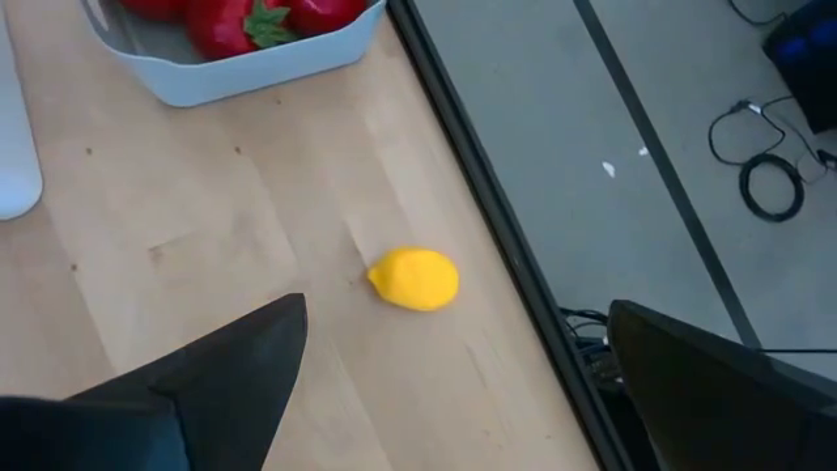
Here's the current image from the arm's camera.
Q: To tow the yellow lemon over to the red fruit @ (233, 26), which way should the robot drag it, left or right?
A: left
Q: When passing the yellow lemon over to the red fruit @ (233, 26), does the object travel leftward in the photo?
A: yes
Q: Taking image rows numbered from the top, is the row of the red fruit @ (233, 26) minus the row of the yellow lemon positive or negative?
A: negative
